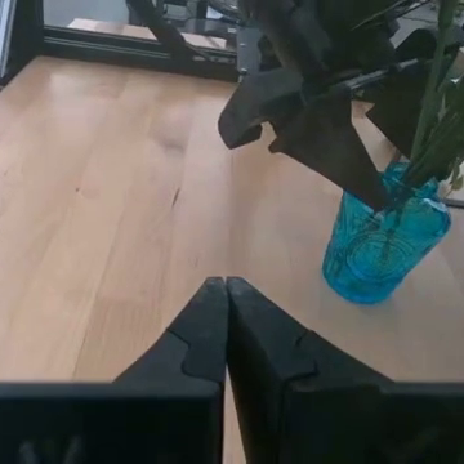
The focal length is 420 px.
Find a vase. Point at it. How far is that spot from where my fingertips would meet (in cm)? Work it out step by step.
Where the fingertips would meet: at (228, 300), depth ~ 10.9 cm
Vase: at (383, 239), depth ~ 27.9 cm
Forward = object depth - fingertip depth = 27.9 - 10.9 = 17.0 cm
Right of the fingertips ~ 12.0 cm
Down from the fingertips ~ -1.2 cm
Total distance = sqrt(forward**2 + right**2 + down**2) = sqrt(17.0**2 + 12.0**2 + (-1.2)**2) = 20.8 cm
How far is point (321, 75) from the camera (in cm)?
23.2
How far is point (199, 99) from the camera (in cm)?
52.8
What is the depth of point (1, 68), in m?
0.507
